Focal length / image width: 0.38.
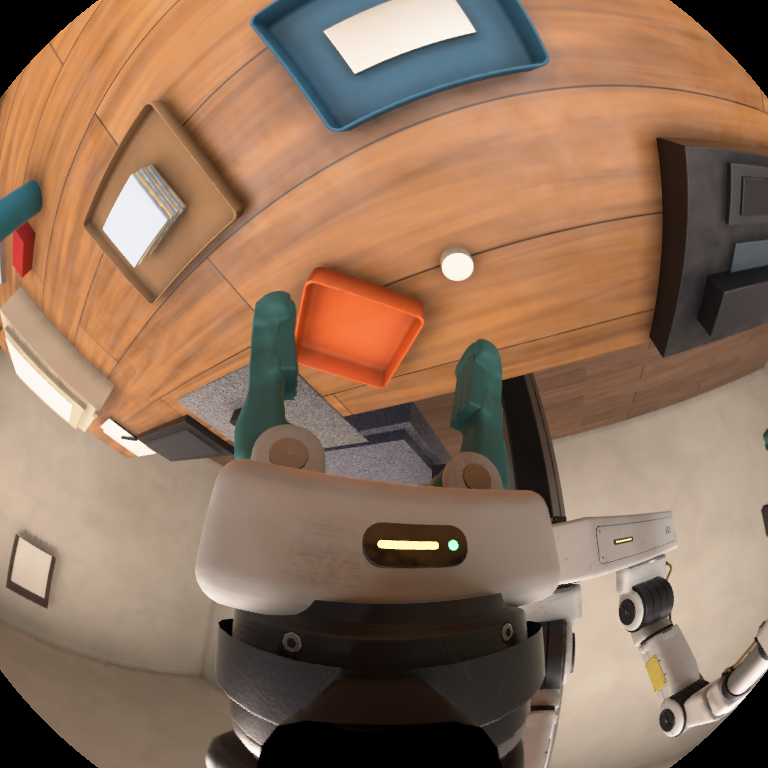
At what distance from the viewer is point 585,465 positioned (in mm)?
1710

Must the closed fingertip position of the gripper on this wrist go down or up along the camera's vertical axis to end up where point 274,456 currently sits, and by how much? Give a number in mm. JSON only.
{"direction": "down", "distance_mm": 38}

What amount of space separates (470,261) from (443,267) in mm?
27

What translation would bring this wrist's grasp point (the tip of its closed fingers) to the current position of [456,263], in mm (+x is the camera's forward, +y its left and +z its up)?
(135, -71, 95)

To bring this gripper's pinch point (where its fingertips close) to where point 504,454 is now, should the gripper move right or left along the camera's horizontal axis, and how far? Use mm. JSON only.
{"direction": "right", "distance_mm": 39}

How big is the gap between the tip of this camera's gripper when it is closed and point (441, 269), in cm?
19.5

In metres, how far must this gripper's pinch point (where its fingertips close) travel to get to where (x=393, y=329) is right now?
0.229

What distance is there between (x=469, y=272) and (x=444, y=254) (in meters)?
0.030

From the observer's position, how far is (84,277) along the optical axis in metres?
0.281

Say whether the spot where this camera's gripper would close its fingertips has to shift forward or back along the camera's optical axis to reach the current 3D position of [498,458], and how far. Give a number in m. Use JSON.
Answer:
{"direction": "back", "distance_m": 0.038}

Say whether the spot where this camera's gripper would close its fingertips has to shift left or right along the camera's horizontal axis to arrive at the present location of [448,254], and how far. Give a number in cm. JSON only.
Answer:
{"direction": "right", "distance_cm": 6.2}

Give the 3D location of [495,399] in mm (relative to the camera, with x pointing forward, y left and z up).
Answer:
(103, -42, -6)

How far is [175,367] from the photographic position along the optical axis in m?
0.450

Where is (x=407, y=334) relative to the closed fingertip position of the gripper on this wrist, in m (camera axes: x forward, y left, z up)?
(0.219, -0.029, 0.037)

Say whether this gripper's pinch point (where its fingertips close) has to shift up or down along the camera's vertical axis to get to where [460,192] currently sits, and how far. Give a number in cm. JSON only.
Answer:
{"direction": "up", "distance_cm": 15.0}

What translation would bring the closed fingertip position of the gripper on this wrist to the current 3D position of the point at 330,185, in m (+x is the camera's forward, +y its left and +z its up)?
(0.097, 0.048, 0.160)

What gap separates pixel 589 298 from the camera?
273 mm

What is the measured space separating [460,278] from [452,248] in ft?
0.103

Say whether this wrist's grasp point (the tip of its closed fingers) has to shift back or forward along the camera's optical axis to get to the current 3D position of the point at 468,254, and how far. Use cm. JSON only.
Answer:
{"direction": "forward", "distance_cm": 13.3}

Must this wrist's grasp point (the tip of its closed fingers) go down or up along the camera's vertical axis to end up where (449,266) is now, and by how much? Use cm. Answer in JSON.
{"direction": "up", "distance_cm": 9.2}
